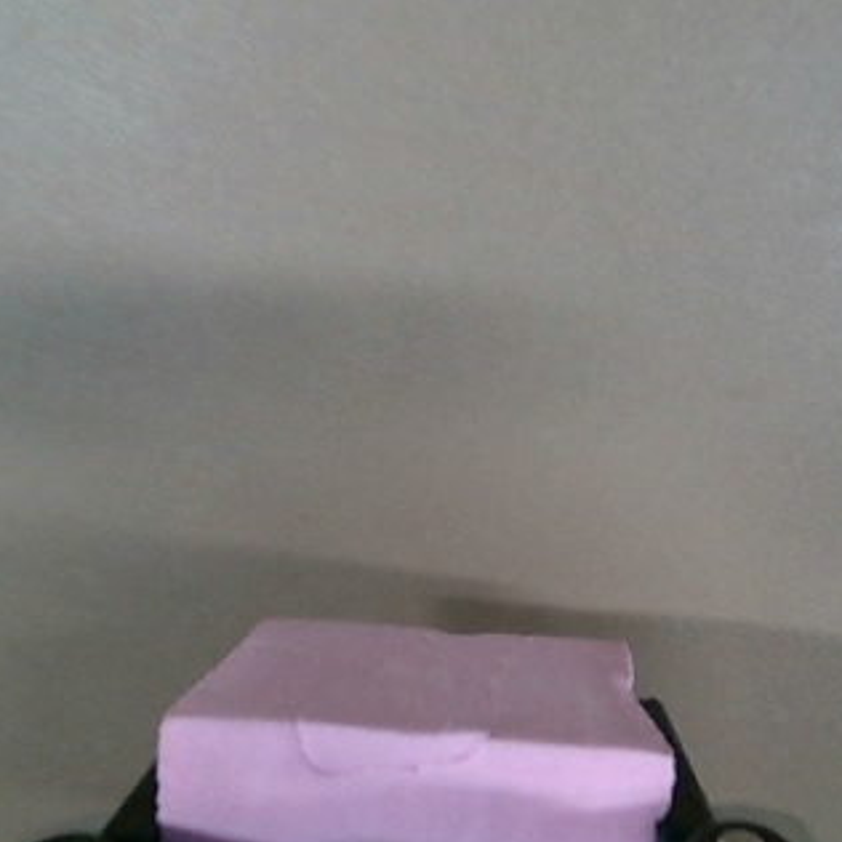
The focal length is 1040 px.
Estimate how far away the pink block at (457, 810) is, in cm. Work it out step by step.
True size ~ 6.0 cm
Opposite edges: (158, 810), (664, 810)
Apparent size = 664 - 158 = 506 px
Depth = focal length * true size / apparent size = 1040 * 6.0 / 506 = 12.3 cm
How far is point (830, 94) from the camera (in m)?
0.201
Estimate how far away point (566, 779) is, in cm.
12.0
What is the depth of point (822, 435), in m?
0.207
